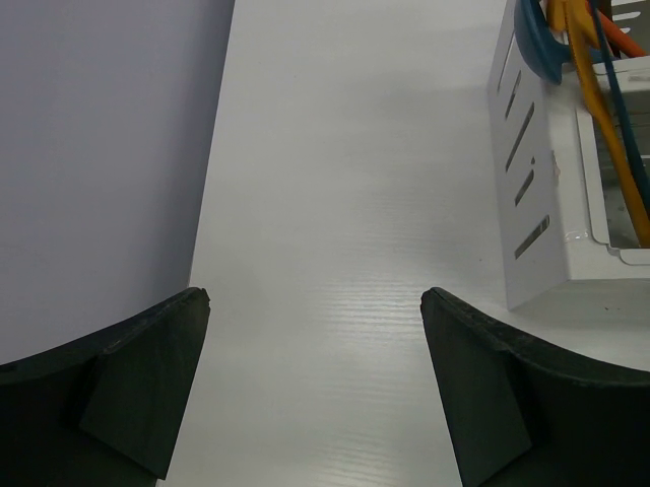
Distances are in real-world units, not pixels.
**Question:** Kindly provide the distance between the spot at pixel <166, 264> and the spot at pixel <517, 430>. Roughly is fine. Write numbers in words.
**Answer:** thirty-four centimetres

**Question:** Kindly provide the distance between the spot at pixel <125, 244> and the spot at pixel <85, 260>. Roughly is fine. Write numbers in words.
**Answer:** four centimetres

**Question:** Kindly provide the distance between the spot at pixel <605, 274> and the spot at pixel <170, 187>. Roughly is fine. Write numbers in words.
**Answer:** thirty-four centimetres

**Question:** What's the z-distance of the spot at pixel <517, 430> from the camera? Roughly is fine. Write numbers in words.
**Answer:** seven centimetres

